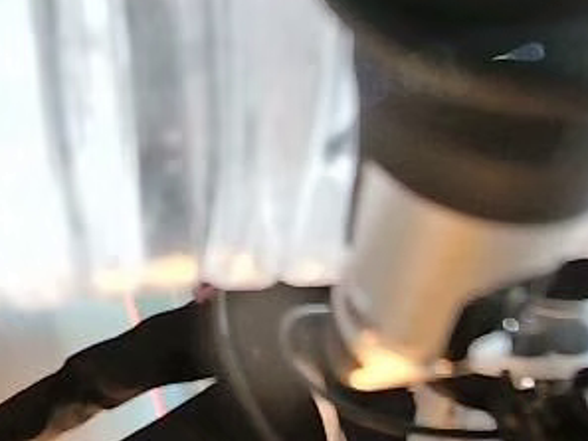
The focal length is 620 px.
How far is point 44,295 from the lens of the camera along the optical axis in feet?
0.343

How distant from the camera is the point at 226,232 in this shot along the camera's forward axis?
0.348ft

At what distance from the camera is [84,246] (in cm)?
9.9

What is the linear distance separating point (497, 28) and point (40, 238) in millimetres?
72

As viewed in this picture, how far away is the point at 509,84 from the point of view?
0.240 ft

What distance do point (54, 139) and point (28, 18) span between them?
0.018m

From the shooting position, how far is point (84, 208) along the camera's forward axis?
0.095 m

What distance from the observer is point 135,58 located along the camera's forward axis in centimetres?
8.8

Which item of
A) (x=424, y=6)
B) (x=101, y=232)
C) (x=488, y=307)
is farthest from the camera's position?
(x=488, y=307)

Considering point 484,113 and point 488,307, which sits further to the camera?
point 488,307

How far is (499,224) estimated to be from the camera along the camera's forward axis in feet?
0.304

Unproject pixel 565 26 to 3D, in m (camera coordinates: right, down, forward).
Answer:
(0.027, -0.020, 0.067)

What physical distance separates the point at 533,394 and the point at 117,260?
25.4 centimetres

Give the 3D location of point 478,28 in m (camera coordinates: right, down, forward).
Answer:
(0.019, -0.021, 0.068)

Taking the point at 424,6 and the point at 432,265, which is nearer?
the point at 424,6

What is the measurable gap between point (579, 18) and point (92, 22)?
0.196ft

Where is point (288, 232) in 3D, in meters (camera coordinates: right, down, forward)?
(-0.001, 0.002, 0.109)

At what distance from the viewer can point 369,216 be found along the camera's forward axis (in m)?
0.106

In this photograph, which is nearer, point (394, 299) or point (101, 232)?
point (101, 232)

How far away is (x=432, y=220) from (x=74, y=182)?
0.055 m

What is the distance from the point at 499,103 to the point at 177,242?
55mm

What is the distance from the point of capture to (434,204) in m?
0.094

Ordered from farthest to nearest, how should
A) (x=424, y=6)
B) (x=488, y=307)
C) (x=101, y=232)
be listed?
(x=488, y=307) > (x=101, y=232) > (x=424, y=6)
